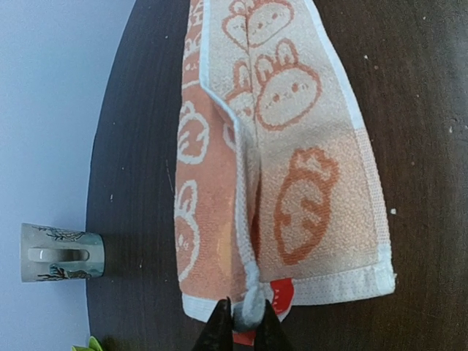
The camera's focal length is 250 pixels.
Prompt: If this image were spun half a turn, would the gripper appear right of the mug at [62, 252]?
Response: no

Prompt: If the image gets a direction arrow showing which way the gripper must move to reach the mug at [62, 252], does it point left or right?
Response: left

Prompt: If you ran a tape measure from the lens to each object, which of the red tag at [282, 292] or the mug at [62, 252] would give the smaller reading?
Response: the red tag

